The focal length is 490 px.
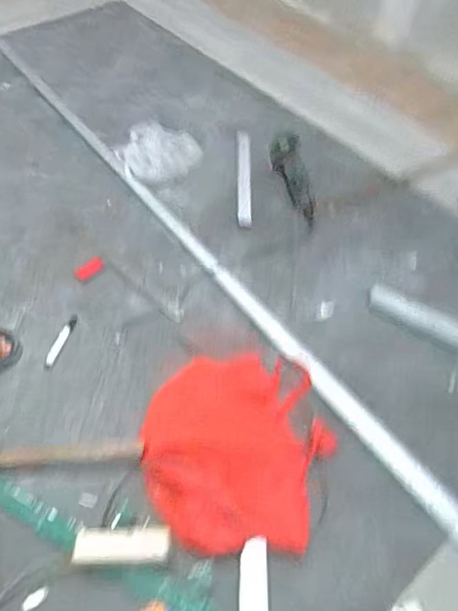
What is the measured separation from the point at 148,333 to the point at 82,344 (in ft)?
0.526

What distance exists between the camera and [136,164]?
157.2 centimetres

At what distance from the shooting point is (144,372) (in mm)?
1104

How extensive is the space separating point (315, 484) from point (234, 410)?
0.220 m

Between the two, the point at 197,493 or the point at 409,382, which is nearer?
the point at 197,493

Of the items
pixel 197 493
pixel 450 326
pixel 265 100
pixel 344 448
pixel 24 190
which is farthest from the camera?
pixel 265 100

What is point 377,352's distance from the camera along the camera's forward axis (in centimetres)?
123.6

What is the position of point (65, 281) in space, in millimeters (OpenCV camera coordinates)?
(-442, -66, 1317)

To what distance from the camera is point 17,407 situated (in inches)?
41.20

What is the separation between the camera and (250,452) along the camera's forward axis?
920 millimetres

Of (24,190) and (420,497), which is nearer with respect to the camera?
(420,497)

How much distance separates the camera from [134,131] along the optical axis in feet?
5.272

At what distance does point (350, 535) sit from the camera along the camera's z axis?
0.961 metres

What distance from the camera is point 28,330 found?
1.185 metres

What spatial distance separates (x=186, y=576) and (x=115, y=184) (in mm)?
1136

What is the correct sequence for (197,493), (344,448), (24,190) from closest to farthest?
1. (197,493)
2. (344,448)
3. (24,190)

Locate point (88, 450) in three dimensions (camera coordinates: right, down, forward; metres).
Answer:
(-0.277, 0.285, 0.972)

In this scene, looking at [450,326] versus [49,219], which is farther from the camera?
[49,219]

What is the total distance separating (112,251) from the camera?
138.4 centimetres

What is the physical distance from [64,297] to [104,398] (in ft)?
1.121

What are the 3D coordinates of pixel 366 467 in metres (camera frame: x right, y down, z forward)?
(0.279, 0.329, 1.014)

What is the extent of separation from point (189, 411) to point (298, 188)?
2.841 ft

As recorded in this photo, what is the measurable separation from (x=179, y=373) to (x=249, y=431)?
0.222 meters
